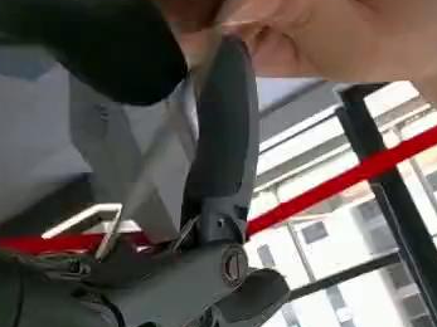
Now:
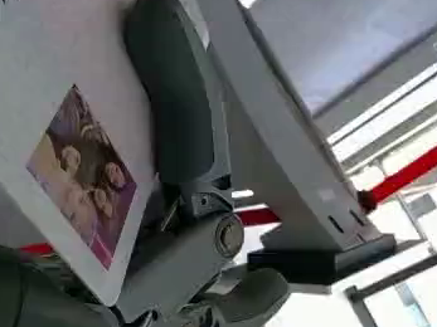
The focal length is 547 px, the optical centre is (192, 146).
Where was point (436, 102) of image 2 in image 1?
[330, 141]
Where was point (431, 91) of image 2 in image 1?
[326, 130]
